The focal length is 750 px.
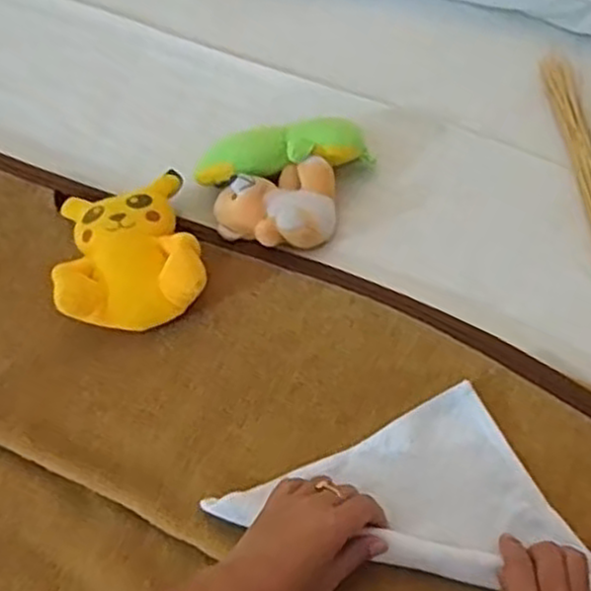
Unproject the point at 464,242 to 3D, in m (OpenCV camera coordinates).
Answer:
(0.173, -0.053, 0.752)

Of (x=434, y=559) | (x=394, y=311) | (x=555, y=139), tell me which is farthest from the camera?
(x=555, y=139)

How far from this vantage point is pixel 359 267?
2.457 ft

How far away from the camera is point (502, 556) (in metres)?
0.539

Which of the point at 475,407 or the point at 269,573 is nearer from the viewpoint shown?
the point at 269,573

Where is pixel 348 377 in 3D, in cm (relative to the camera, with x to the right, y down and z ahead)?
(4.9, 7.4, 66.8)

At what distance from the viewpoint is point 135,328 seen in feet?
2.364

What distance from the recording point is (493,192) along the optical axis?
77.8 cm

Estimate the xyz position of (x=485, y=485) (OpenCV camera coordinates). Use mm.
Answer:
(154, 155, 584)

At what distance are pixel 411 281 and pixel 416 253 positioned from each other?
0.033m

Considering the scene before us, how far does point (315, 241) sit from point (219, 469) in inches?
9.72

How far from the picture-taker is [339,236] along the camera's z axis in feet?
2.543

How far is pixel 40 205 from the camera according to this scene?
2.855 feet

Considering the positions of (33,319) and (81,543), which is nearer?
(81,543)

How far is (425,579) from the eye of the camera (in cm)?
55.4

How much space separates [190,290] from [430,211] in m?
0.259

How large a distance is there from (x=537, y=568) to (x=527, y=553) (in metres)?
0.022

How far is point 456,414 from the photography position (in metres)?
0.617

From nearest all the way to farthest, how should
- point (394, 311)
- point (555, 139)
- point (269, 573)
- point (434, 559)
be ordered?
point (269, 573), point (434, 559), point (394, 311), point (555, 139)

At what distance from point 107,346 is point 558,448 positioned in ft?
1.376

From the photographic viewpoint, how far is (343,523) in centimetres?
52.9

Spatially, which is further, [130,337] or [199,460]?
[130,337]

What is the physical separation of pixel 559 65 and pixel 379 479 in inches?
22.94
